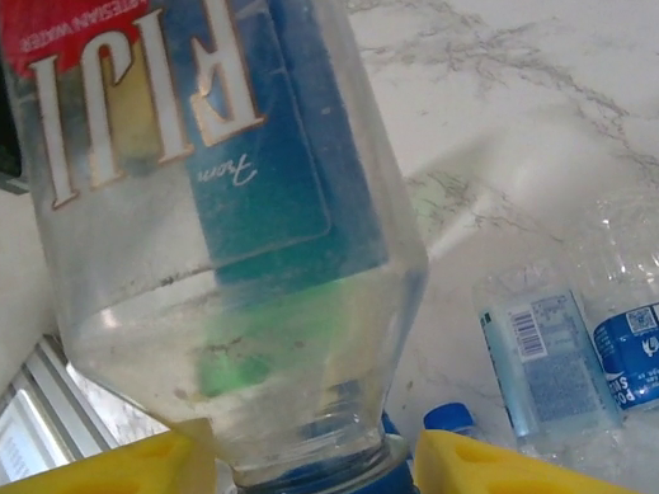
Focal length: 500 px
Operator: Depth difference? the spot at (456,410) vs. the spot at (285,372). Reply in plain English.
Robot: 24.9 cm, approximately.
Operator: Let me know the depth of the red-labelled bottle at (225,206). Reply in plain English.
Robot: Looks like 6.4 cm.
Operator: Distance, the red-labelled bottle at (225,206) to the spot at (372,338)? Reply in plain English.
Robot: Best guess: 2.8 cm.
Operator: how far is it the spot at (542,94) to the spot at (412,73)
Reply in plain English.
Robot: Roughly 12.9 cm in a straight line.
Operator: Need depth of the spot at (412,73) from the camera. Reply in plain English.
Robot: Its depth is about 48.9 cm.
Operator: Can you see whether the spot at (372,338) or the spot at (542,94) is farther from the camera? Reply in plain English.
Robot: The spot at (542,94), by depth.
